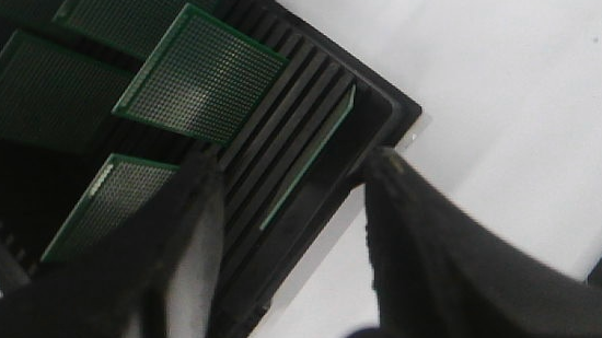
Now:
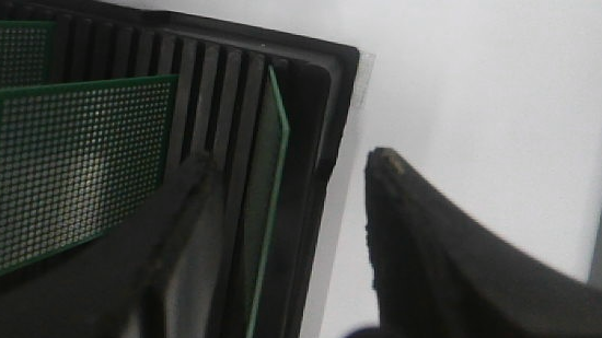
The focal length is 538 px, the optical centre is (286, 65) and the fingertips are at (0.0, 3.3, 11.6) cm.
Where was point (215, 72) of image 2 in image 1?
[315, 70]
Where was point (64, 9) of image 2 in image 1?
out of view
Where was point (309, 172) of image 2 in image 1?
[343, 172]
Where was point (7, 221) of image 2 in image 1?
[151, 90]
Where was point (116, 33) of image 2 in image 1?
[265, 15]
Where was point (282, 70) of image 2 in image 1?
[361, 91]
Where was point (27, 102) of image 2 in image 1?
[204, 23]
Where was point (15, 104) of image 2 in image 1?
[198, 21]
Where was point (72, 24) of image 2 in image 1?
out of view
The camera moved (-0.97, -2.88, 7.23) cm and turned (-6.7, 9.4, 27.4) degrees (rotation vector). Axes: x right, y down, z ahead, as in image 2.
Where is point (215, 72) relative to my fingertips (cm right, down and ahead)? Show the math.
In image 1: (315, 70)
Lens distortion: small
Corrected for the turn = (315, 70) rotated by (6.7, -9.4, -27.4) degrees = (214, 16)
Parallax in y = 16 - 72 = -56 px
Pixels from centre = 16 - 65 = -49 px
Depth = (focal length * move down - pixels from centre * move ahead) / parallax = (538 * (-2.88) - (-49) * 7.23) / (-56) = (-1549.44 - (-354.27)) / (-56) = -1195.17 / (-56) = 21.3 cm
Right of the camera = (x - centre x) * depth / focal length = (215 - 286) * 21.3 / 538 = -2.8 cm
Down from the camera = (y - centre y) * depth / focal length = (72 - 65) * 21.3 / 538 = 0.3 cm
From the fingertips = (right, down, depth) - fingertips = (-2.8, 0.3, 21.3) - (0.0, 3.3, 11.6) = (-2.8, -3.0, 9.7) cm
Between the fingers? no
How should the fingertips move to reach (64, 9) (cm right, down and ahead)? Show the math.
In image 1: out of view, so can't triangulate
Estimated depth: about 23.0 cm
Right of the camera = (x - centre x) * depth / focal length = (64 - 286) * 23.0 / 538 = -9.5 cm
Down from the camera = (y - centre y) * depth / focal length = (9 - 65) * 23.0 / 538 = -2.4 cm
From the fingertips = (right, down, depth) - fingertips = (-9.5, -2.4, 23.0) - (0.0, 3.3, 11.6) = (-9.5, -5.7, 11.4) cm
Between the fingers? no
